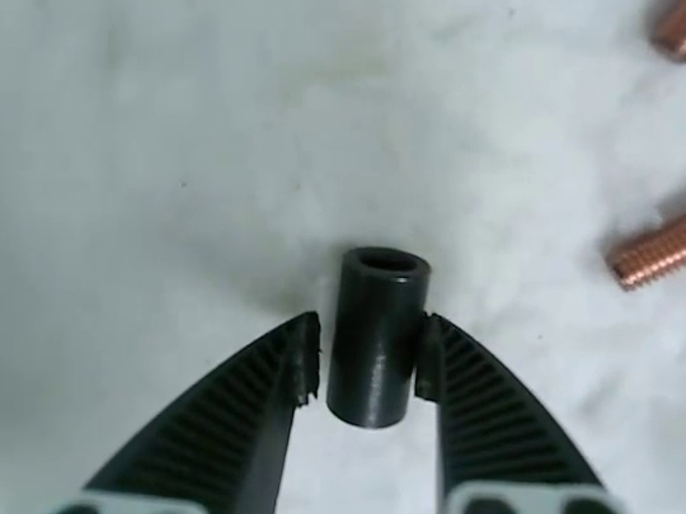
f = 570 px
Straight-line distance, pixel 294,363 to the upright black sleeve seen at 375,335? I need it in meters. 0.018m
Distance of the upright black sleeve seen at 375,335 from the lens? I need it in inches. 4.6in
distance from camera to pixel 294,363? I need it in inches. 4.6in
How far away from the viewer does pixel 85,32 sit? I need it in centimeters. 11.9cm
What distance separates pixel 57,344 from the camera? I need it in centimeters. 14.4cm
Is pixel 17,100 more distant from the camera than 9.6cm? yes
